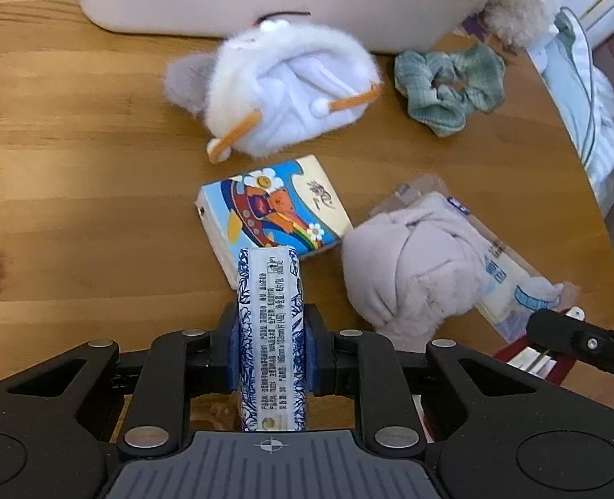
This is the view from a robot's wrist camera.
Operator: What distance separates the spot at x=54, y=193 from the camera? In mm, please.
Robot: 175 mm from the camera.
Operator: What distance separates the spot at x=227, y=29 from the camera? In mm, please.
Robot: 220 mm from the camera.
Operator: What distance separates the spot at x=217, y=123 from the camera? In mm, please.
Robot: 198 mm from the camera.
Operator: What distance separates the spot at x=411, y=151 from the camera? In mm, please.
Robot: 275 mm from the camera.
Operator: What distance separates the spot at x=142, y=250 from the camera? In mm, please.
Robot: 186 mm from the camera.
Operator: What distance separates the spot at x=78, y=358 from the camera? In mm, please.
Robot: 84 mm from the camera.
